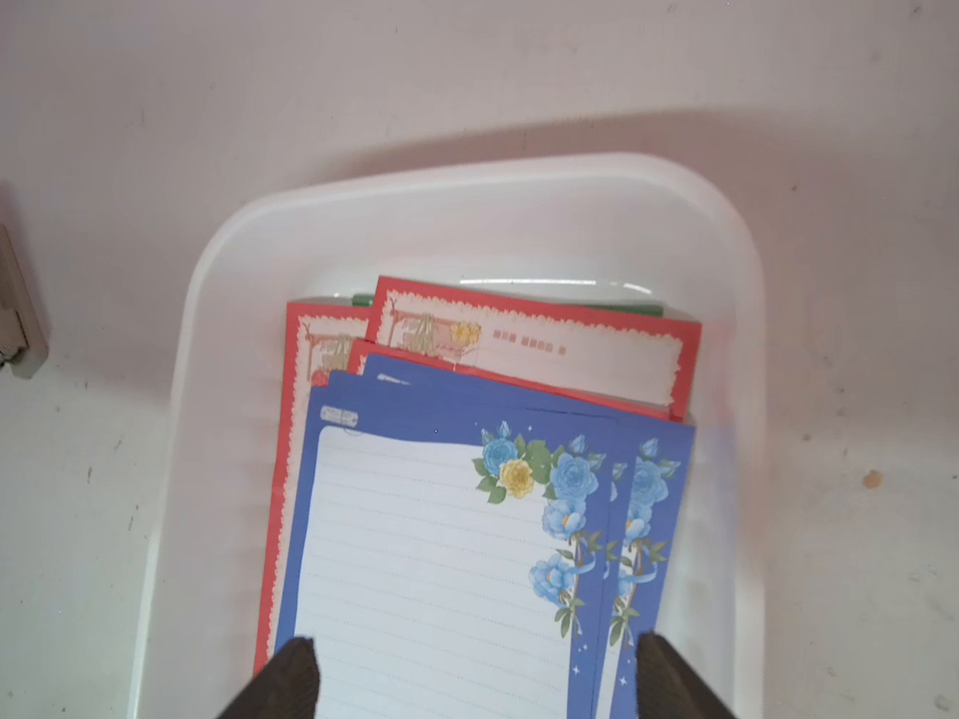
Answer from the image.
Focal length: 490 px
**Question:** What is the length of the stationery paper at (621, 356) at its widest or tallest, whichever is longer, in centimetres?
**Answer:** The object referred to as the stationery paper at (621, 356) is roughly 17.5 centimetres long.

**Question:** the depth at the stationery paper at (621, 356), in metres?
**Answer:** The range from the camera to the stationery paper at (621, 356) is 0.229 metres.

